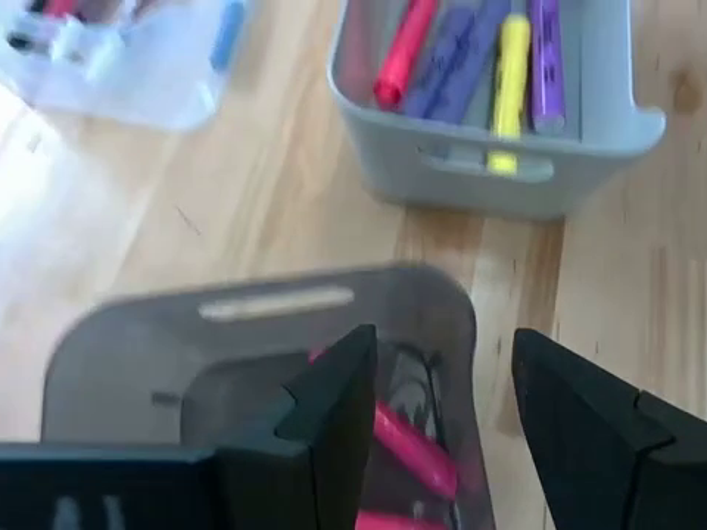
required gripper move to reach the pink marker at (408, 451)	Left: 1.1 cm, down: 9.3 cm, forward: 7.5 cm
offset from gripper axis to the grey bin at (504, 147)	Right: 2.7 cm, up: 3.6 cm
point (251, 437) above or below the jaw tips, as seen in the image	Below
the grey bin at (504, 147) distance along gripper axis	10.1 cm
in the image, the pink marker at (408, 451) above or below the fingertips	Below
